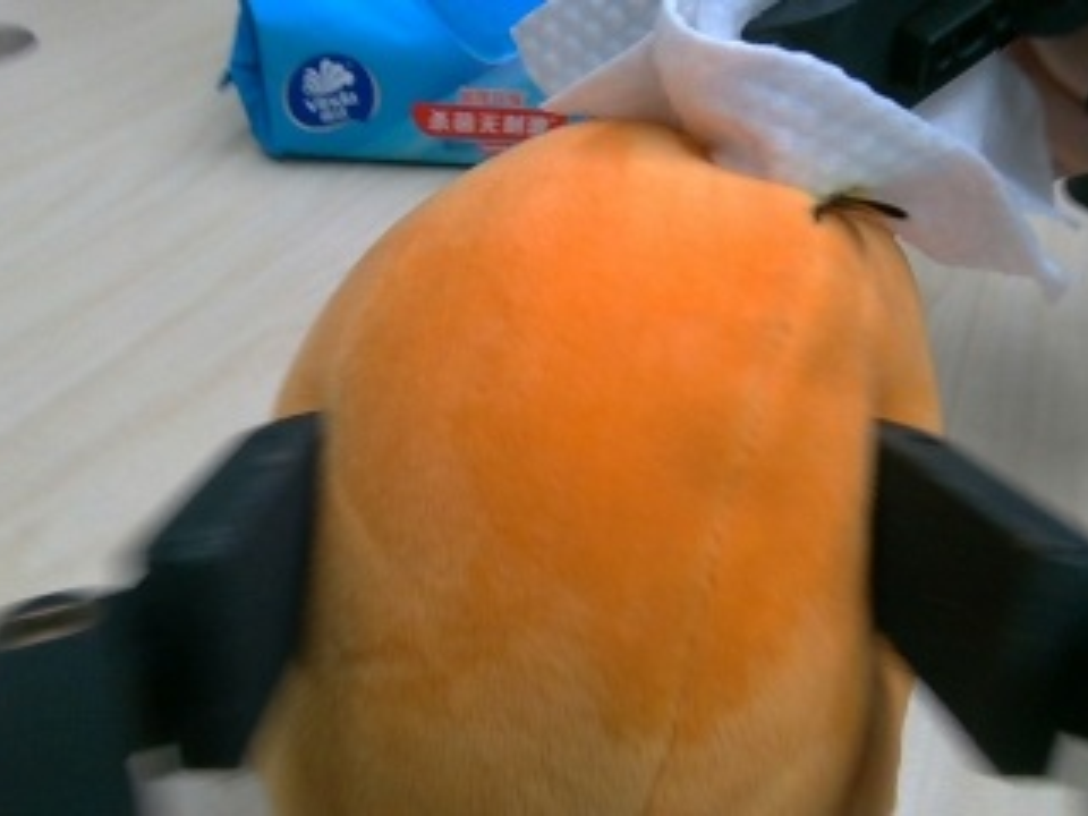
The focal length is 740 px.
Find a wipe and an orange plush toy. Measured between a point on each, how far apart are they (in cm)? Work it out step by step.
Wipe: at (651, 59), depth ≈ 8.8 cm
Orange plush toy: at (613, 351), depth ≈ 7.8 cm
Gap across the image ≈ 3.6 cm
Depth gap = 8.8 - 7.8 = 1.0 cm
Straight-line distance = √(gap across the image² + depth gap²) = √(3.6² + 1.0²) = 3.7 cm
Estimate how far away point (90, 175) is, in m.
0.293
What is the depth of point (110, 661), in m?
0.056
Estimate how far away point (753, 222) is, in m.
0.084
